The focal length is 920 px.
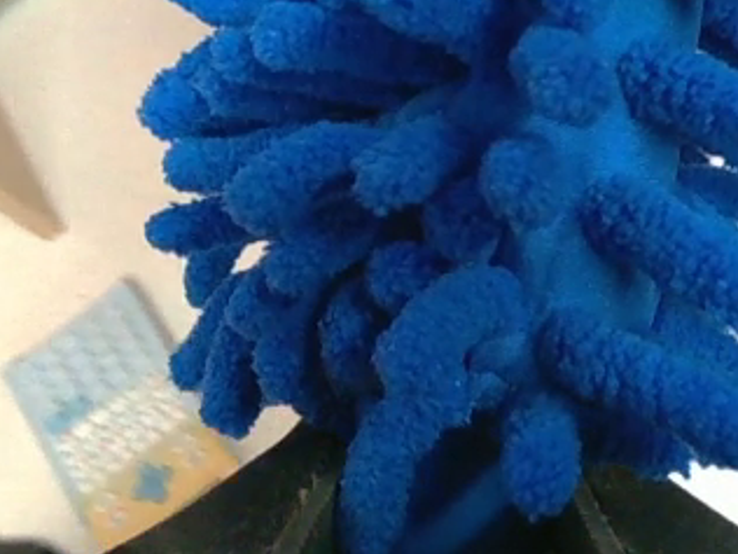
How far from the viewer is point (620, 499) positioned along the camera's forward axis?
90 millimetres

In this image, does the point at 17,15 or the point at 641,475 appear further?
the point at 17,15

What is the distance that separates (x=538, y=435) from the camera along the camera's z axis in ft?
0.33

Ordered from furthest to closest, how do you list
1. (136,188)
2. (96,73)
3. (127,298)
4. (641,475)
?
(96,73) → (136,188) → (127,298) → (641,475)

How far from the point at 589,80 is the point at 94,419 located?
423 millimetres

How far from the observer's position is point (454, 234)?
0.10 m

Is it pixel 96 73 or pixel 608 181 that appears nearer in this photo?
pixel 608 181

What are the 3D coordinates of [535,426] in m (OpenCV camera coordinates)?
(0.019, 0.017, 0.101)

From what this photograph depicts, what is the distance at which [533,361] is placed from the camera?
0.10 m

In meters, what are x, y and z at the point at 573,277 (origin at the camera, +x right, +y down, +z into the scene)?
(0.023, 0.000, 0.100)

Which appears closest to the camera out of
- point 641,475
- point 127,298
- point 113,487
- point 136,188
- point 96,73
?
point 641,475

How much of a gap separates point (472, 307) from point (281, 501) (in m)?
0.03

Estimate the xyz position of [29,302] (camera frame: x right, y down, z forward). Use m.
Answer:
(-0.186, 0.014, 0.526)

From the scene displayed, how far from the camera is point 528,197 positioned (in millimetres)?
93

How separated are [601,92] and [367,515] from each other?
0.171 feet

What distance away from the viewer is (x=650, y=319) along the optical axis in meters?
0.11

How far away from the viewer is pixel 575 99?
0.09 m

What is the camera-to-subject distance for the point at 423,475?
102 mm

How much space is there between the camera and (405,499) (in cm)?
10.1

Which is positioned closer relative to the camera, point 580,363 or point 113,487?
point 580,363

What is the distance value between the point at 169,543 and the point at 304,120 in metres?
0.05

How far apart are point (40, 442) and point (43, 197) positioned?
0.14m
